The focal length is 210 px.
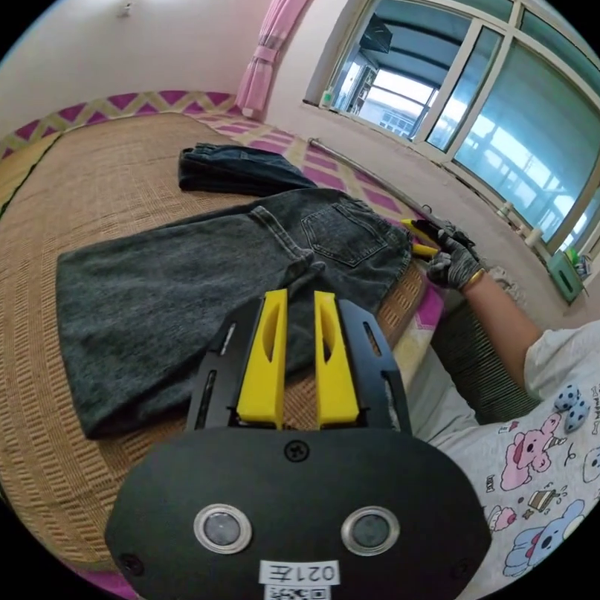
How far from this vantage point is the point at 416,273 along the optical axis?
439mm

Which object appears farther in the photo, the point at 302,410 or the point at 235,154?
the point at 235,154

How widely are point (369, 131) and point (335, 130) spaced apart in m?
0.232

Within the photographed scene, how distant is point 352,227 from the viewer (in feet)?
1.331

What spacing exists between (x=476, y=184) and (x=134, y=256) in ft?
4.123

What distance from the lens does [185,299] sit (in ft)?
0.697

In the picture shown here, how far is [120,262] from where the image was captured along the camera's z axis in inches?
8.28

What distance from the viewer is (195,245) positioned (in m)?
0.259

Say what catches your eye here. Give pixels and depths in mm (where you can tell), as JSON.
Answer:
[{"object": "grey jeans", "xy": [189, 298], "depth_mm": 215}, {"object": "woven mat", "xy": [92, 172]}]

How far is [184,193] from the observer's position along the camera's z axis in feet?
1.138

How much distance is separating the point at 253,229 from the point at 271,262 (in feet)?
0.229

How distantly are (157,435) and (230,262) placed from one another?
211 mm

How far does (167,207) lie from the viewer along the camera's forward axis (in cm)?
30.9

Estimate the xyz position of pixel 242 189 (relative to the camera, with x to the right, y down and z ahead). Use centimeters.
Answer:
(-12.3, -23.1, 39.8)

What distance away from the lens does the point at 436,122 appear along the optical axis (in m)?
0.739

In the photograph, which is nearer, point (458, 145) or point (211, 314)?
point (211, 314)

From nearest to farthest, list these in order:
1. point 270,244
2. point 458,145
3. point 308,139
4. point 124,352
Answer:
point 124,352 < point 270,244 < point 458,145 < point 308,139

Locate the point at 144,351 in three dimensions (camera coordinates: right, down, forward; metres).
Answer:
(-0.149, 0.051, 0.166)
